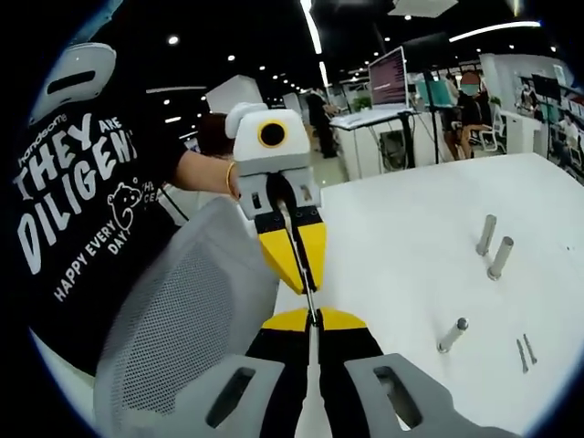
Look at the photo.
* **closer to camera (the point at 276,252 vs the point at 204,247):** point at 276,252
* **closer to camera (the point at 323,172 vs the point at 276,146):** point at 276,146
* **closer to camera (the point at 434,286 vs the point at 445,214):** point at 434,286
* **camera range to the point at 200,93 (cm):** 314.9
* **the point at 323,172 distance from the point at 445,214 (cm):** 283.2
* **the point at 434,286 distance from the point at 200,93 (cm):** 488.0
